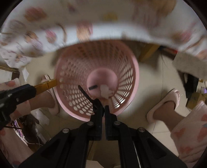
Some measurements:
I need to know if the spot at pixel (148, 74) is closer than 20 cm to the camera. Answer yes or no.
No
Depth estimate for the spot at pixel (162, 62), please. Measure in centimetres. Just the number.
36.5
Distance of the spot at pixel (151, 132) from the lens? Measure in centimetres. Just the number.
35.7
